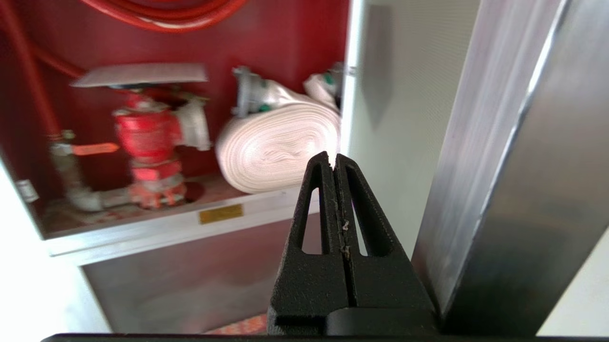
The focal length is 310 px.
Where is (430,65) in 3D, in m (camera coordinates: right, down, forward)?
(0.163, -0.140, 0.407)

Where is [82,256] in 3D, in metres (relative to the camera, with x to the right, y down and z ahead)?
(-0.437, 0.165, 0.597)

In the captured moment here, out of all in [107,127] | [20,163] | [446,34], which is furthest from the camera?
[107,127]

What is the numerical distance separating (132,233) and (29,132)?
25.4cm

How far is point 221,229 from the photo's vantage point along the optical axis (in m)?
0.69

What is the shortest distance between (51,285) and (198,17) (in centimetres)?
58.5

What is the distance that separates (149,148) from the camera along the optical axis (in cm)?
58.9

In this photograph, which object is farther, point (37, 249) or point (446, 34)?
point (37, 249)

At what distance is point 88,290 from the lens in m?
0.64

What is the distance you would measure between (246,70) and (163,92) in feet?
0.56

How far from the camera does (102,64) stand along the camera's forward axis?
596 mm

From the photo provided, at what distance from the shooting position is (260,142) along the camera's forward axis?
2.207ft

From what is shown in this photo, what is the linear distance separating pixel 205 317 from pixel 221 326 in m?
0.07

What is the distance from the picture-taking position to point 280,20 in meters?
0.67

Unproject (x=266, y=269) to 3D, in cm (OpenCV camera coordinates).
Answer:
(-10.5, 25.3, 80.9)

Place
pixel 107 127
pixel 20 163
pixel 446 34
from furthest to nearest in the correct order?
pixel 107 127
pixel 20 163
pixel 446 34

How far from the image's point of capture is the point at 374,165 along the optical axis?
0.59m

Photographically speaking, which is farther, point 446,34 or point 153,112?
point 153,112

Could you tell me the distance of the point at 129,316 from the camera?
0.71 meters

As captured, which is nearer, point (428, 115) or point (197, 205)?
point (428, 115)

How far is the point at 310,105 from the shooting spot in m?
0.67

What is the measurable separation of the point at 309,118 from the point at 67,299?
62.8 cm

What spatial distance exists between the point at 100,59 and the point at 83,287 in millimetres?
460
